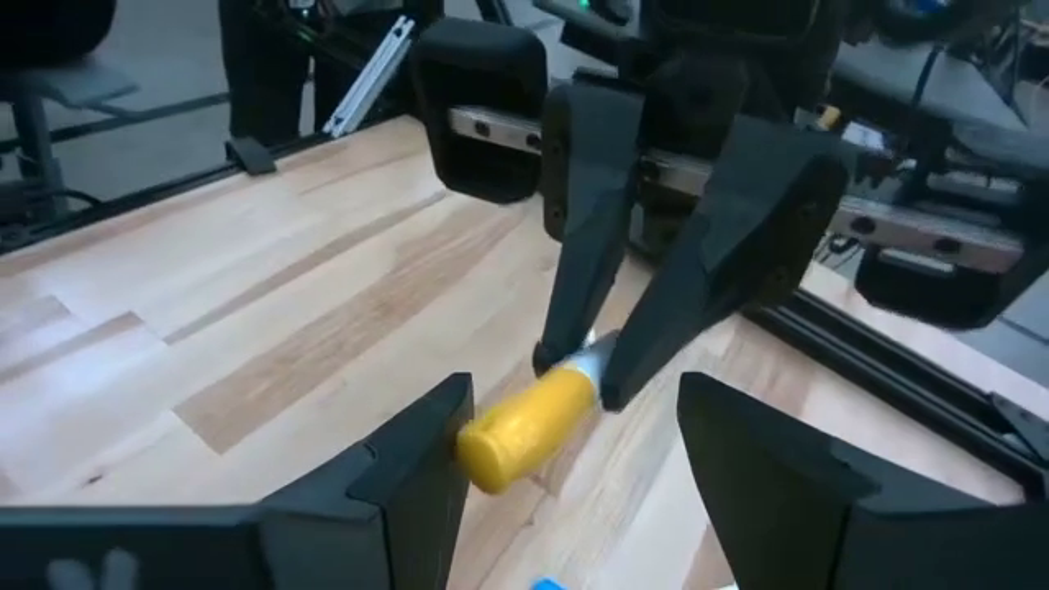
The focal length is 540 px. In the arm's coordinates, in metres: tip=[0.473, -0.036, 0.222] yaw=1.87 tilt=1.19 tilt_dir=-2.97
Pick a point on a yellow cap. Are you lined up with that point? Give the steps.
Yellow cap: at (515, 436)
Where the gripper would land if lowered straight down: (577, 387)
Offset right in the picture ~ -0.015 m
Offset up in the picture ~ -0.017 m
Picture right, in the arm's axes = (cos(yaw), sin(yaw)) = (cos(1.87), sin(1.87)) = (-0.295, 0.956)
Picture up, in the arm's axes = (-sin(yaw), cos(yaw)) = (-0.956, -0.295)
Move = offset right * picture right + offset up * picture up = -0.015 * (-0.295, 0.956) + (-0.017) * (-0.956, -0.295) = (0.021, -0.009) m
New position = tip + move = (0.473, -0.036) + (0.021, -0.009) = (0.494, -0.045) m
Distance to move = sqrt(0.021**2 + (-0.009)**2) = 0.023 m
Lined up (within 0.02 m)? 0.023 >= 0.02, so no
